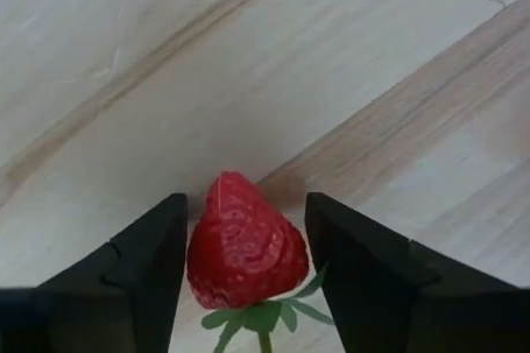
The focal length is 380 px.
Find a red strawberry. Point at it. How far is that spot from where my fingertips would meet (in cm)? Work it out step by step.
Where the fingertips would meet: pixel (249, 212), depth: about 11.0 cm
Red strawberry: pixel (247, 260), depth: about 8.9 cm
Ahead = object depth - fingertip depth = 8.9 - 11.0 = -2.1 cm
Right of the fingertips: about -0.2 cm
Down from the fingertips: about 0.8 cm
Straight-line distance = sqrt(ahead^2 + right^2 + down^2) = sqrt((-2.1)^2 + (-0.2)^2 + 0.8^2) = 2.3 cm
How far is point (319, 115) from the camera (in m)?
0.104
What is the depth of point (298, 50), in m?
0.099
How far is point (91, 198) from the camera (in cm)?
10.4
